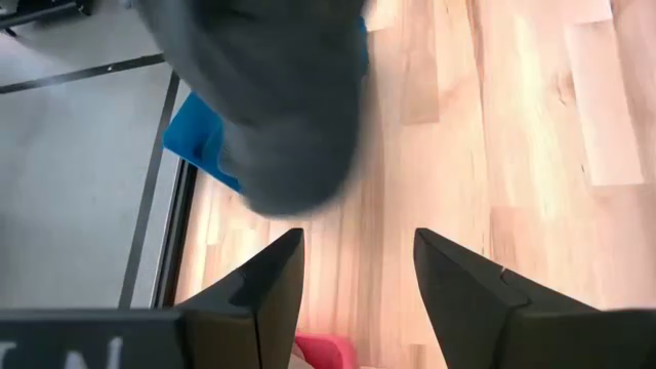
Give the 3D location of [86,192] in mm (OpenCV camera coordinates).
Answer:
(-1371, 27, 1845)

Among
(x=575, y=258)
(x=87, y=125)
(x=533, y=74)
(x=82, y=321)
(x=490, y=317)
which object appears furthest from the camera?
(x=87, y=125)

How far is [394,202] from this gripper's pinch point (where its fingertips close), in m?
0.280

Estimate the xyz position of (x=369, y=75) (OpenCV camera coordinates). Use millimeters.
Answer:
(52, -151, 445)

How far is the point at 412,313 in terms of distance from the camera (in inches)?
13.45

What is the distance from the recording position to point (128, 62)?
6.907 feet

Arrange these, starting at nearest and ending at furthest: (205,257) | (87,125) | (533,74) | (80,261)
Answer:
(533,74) → (205,257) → (80,261) → (87,125)

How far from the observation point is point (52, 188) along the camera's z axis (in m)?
1.949

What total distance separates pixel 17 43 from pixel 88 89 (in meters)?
1.121

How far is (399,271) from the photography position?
358 millimetres

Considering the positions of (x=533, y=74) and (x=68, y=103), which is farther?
(x=68, y=103)

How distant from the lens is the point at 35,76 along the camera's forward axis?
240.2 centimetres

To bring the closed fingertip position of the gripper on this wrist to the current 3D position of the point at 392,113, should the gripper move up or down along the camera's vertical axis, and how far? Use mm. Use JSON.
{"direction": "up", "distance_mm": 112}

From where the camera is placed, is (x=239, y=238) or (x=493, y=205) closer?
(x=493, y=205)

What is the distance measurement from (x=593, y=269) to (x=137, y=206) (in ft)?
6.069

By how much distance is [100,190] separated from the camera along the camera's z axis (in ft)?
5.947

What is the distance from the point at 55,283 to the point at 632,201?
2.255 meters

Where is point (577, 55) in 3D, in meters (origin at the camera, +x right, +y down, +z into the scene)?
(0.274, -0.146, 0.364)

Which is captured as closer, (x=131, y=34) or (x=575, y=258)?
(x=575, y=258)

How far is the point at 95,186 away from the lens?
6.035 feet

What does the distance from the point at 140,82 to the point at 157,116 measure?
329 millimetres

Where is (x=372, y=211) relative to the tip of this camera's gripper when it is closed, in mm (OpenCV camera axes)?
(39, 9, 278)

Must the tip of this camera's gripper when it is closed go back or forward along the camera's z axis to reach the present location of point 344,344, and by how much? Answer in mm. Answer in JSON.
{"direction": "forward", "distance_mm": 232}

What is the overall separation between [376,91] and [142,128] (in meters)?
1.828

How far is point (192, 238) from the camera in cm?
45.9

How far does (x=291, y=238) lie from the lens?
0.096 metres

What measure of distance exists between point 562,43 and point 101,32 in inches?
112.68
